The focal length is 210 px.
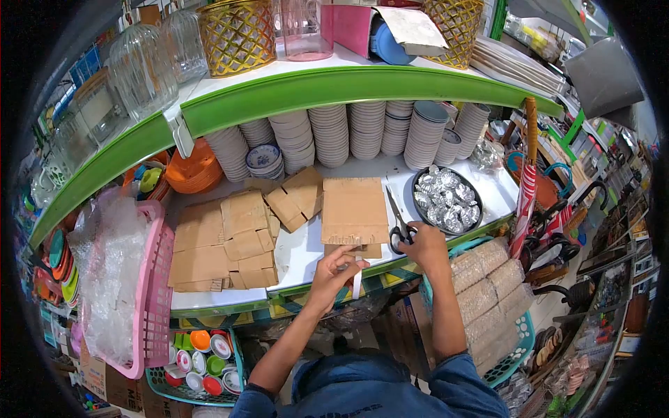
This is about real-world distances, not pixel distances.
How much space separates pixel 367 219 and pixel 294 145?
0.248 meters

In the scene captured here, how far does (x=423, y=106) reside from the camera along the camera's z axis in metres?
0.440

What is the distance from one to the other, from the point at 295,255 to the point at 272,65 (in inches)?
14.57

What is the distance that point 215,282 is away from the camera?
0.371 m

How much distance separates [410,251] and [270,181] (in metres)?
0.354

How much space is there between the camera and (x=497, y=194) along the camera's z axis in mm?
571

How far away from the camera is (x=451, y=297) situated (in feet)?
1.060

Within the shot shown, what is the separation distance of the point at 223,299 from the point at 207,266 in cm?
7.9

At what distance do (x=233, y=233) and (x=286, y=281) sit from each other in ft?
0.483

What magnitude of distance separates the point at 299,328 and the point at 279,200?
10.55 inches

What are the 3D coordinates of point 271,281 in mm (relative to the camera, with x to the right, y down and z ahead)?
(-139, 154, 406)

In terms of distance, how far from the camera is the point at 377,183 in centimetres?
46.3

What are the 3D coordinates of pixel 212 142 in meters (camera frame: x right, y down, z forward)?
(-0.300, -0.152, 0.424)

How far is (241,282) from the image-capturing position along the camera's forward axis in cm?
39.1

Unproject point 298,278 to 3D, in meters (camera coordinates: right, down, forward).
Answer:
(-0.085, 0.149, 0.424)

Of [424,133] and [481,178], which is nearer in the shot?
[424,133]

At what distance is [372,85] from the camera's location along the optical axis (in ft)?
0.698

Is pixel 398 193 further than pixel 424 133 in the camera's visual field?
Yes

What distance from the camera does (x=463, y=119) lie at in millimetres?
541

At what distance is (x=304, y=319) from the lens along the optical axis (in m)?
0.326

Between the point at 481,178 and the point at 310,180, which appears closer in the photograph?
the point at 310,180

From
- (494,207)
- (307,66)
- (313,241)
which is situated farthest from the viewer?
(494,207)

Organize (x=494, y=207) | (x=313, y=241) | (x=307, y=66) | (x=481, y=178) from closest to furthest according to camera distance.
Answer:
(x=307, y=66)
(x=313, y=241)
(x=494, y=207)
(x=481, y=178)
